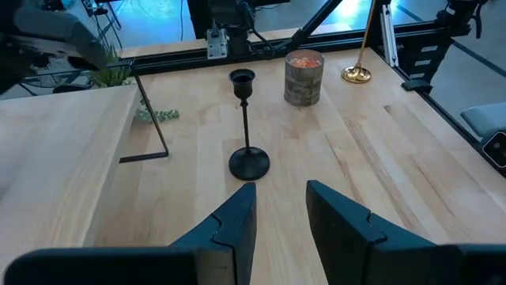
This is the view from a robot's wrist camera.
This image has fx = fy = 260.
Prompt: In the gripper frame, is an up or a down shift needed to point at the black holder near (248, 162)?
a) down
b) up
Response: a

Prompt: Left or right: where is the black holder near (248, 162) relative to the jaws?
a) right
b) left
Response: b

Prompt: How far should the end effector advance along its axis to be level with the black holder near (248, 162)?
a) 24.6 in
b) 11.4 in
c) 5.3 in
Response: b

